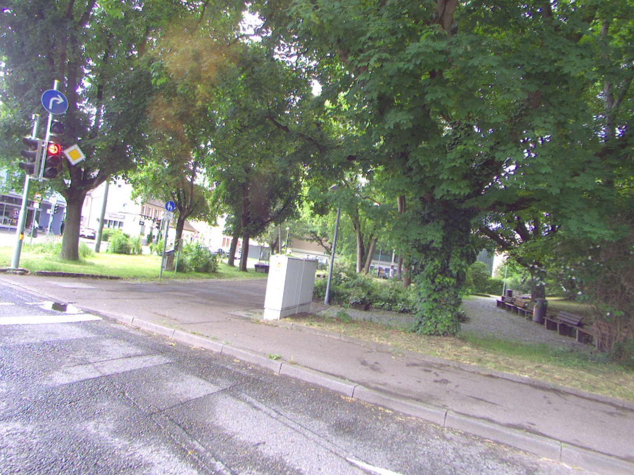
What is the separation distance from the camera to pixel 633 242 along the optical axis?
758 centimetres

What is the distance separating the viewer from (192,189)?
1192 inches

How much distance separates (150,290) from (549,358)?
10.1 metres

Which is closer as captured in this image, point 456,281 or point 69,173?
point 456,281

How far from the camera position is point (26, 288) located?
841cm

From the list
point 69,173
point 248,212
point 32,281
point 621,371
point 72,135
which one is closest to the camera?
point 621,371

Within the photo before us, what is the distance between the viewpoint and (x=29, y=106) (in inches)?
526

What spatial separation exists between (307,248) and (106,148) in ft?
192

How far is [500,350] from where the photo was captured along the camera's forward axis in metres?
8.35

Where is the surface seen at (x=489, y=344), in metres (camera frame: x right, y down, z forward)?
(3.79, 2.26, 8.91)

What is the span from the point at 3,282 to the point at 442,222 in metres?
9.71

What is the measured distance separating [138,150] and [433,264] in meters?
10.8

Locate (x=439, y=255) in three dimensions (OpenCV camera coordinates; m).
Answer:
(2.61, 0.38, 8.63)

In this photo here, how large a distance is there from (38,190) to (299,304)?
12013 millimetres

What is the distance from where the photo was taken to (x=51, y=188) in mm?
13626

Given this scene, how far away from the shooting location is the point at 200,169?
3122cm

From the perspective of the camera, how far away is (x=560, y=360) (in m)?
8.22

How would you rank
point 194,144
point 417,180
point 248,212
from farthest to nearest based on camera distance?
1. point 248,212
2. point 194,144
3. point 417,180

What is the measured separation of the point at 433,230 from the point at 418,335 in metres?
2.23

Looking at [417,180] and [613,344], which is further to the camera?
[613,344]

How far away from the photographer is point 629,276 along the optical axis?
7.60 m

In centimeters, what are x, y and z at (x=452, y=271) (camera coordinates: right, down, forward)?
(280, 68, 843)

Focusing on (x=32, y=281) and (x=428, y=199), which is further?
(x=32, y=281)
